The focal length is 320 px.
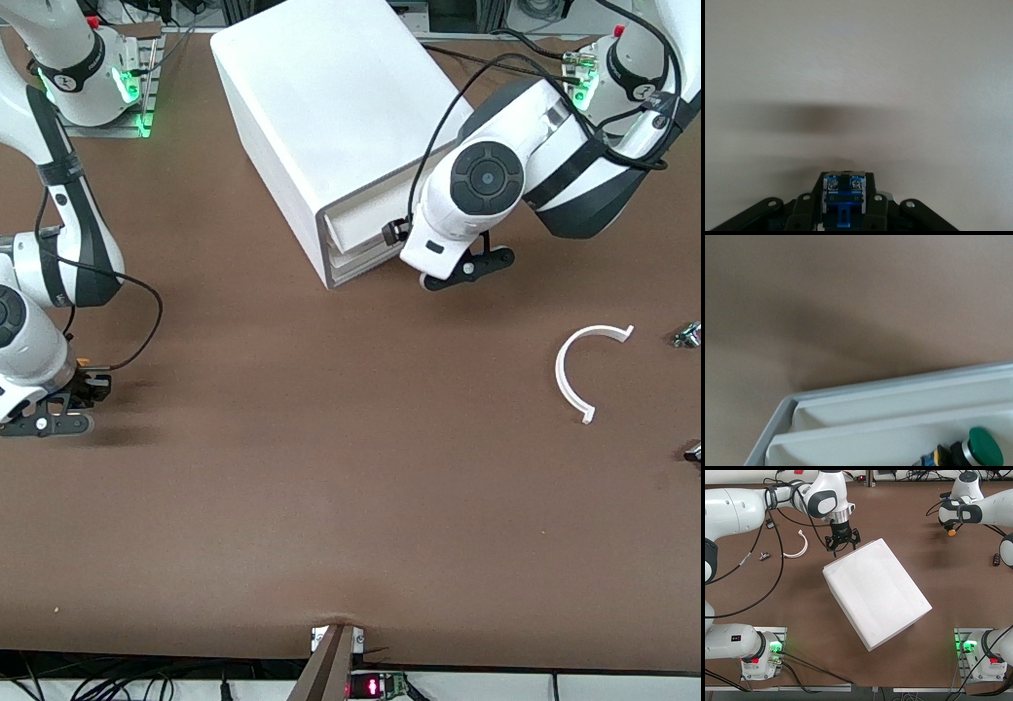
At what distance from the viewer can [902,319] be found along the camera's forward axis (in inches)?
12.71

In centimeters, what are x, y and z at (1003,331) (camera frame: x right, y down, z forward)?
(14.5, -2.0, 31.3)

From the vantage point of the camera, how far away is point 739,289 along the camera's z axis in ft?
1.09

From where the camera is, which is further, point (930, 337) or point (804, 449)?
point (930, 337)

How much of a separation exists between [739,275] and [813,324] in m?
0.09

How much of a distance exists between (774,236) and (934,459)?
9.74 inches

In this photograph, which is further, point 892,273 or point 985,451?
point 892,273

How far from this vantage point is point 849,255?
0.992 feet

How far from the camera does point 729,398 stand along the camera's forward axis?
0.40 metres

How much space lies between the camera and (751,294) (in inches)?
13.14

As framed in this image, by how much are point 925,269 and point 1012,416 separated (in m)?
0.15

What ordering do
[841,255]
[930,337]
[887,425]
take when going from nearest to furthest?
[887,425], [841,255], [930,337]

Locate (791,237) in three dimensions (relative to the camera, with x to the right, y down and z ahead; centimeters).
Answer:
(-6.1, -10.3, 30.2)

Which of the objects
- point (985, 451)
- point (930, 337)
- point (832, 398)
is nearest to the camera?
point (985, 451)

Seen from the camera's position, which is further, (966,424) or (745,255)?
(745,255)

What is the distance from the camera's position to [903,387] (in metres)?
0.34

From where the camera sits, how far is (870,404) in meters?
0.34

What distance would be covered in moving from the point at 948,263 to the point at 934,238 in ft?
0.09

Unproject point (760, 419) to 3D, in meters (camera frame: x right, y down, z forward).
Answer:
(-0.125, 0.088, 0.410)

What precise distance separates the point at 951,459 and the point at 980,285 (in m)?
0.16

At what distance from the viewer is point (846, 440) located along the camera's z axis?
0.950 feet

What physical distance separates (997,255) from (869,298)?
124 mm

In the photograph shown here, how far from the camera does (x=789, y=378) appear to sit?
375mm
